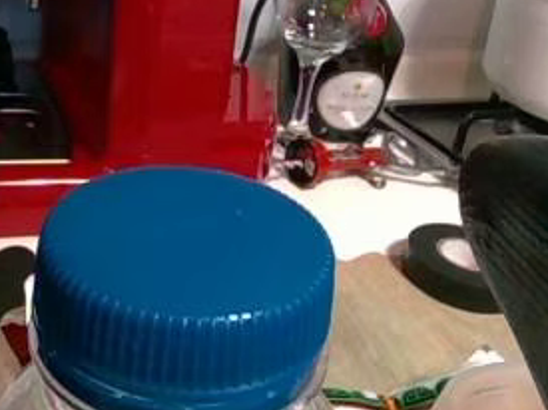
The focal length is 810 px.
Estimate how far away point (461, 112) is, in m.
0.731
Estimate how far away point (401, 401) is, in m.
0.349
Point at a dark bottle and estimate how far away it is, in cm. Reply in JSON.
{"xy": [349, 84], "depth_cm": 64.7}
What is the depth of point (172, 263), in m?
0.076
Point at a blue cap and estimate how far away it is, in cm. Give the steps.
Location: (186, 279)
Endpoints: (34, 287), (330, 312)
Size in the image = √((330 − 34)² + (312 − 287)²) = 297 px
Actual size ≈ 2.8 cm
Depth = focal length × actual size ÷ size in the image = 810 × 2.8 ÷ 297 = 7.6 cm
